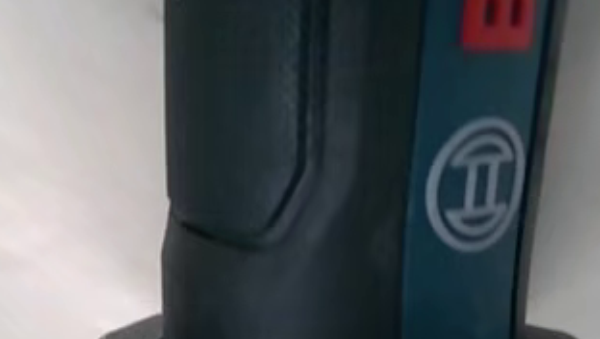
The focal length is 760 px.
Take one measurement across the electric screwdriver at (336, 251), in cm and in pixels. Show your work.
Real size ≈ 3.3 cm
Opposite edges: (164, 250), (527, 253)
Size in the image = √((527 − 164)² + (253 − 250)²) = 363 px
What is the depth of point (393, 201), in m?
0.06
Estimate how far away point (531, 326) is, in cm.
8.6
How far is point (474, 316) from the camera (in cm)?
6.6
